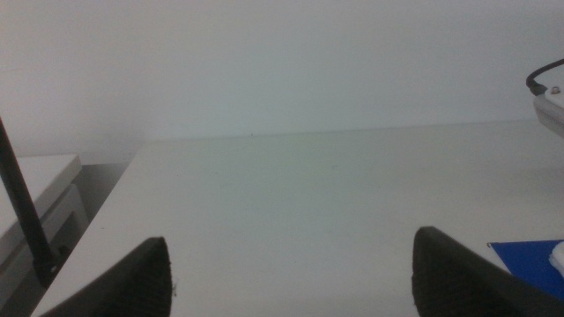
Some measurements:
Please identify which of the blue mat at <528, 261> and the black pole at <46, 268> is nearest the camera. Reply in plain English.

Of the two, the blue mat at <528, 261> and the black pole at <46, 268>, the one nearest the camera is the blue mat.

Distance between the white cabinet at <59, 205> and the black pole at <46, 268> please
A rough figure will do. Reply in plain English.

A string stretched from the white cabinet at <59, 205> to the black pole at <46, 268> would measure 14 centimeters.

